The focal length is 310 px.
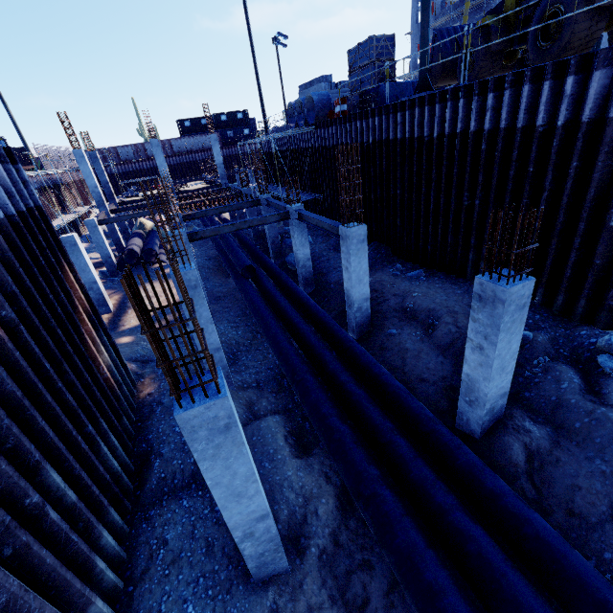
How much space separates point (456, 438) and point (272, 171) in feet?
91.1

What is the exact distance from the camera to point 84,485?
5.52 m

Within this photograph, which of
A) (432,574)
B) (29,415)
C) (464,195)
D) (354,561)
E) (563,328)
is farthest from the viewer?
(464,195)

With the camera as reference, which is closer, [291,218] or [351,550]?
[351,550]

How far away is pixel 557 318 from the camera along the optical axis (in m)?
8.35

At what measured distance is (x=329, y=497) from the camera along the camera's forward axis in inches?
271

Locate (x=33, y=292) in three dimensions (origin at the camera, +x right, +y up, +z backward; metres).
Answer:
(-5.16, 0.26, -5.78)

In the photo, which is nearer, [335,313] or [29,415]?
[29,415]

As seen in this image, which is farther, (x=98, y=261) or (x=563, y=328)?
(x=98, y=261)

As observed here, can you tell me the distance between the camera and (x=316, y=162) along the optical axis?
1964cm

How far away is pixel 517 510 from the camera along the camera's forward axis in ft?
15.0

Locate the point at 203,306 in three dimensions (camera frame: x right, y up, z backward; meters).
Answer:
(-2.75, 0.01, -8.19)

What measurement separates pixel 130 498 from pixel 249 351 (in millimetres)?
6357

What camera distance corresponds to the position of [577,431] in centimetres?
584

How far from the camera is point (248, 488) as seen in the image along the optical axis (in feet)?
14.1

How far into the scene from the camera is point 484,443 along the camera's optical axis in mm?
6293

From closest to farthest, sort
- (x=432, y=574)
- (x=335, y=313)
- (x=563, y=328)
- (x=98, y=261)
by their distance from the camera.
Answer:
(x=432, y=574) < (x=563, y=328) < (x=335, y=313) < (x=98, y=261)

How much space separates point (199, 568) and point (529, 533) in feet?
18.3

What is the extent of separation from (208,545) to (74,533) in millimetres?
2394

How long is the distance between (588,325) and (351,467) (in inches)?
289

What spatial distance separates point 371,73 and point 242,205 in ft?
29.0

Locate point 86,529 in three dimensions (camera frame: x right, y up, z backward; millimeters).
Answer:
(-3765, -3814, -5250)

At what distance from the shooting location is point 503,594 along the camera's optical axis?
12.6 ft
